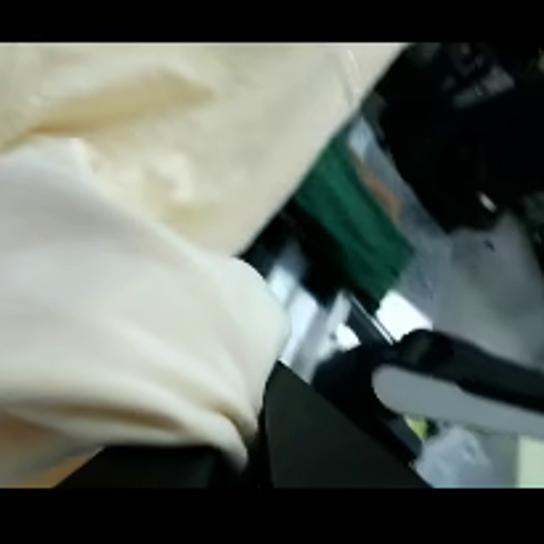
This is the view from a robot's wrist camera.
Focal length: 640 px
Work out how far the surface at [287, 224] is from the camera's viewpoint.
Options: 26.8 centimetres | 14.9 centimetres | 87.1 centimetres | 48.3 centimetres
87.1 centimetres
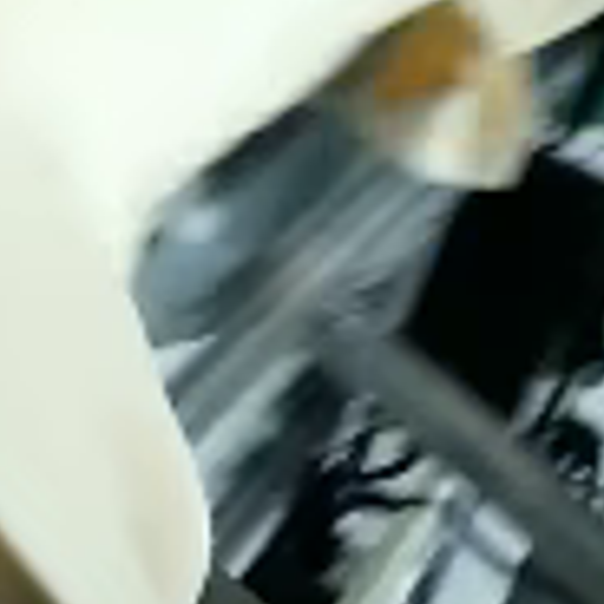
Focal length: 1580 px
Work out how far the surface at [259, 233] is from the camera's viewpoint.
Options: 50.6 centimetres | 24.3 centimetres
50.6 centimetres
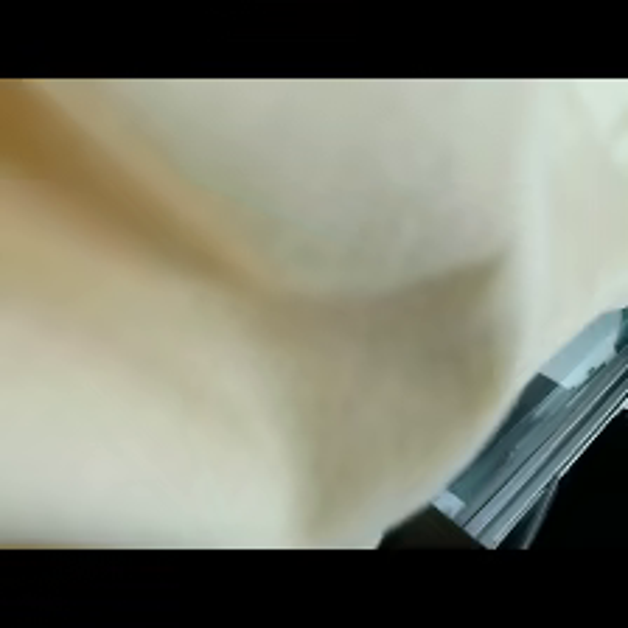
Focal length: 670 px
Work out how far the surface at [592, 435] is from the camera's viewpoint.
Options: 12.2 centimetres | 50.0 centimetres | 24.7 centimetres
50.0 centimetres
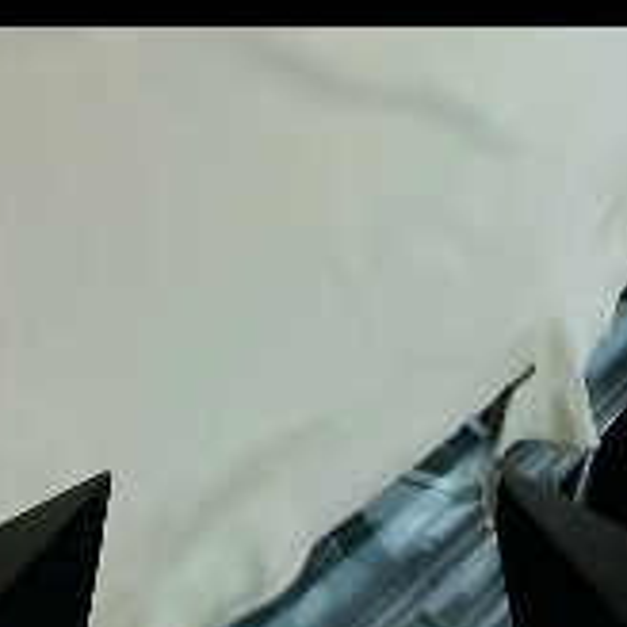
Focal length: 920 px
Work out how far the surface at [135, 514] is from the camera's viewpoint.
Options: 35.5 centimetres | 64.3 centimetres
35.5 centimetres
